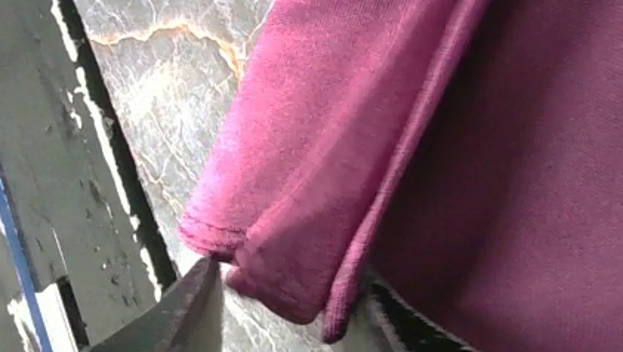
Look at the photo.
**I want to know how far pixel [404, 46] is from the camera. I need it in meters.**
0.144 m.

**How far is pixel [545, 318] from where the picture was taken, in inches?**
5.6 in.

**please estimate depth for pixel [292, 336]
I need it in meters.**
0.166 m.

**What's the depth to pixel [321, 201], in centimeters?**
14.4 cm.

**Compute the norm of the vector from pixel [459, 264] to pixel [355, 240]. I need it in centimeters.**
2.5 cm.

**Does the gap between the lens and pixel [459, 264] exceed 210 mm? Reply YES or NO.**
NO.

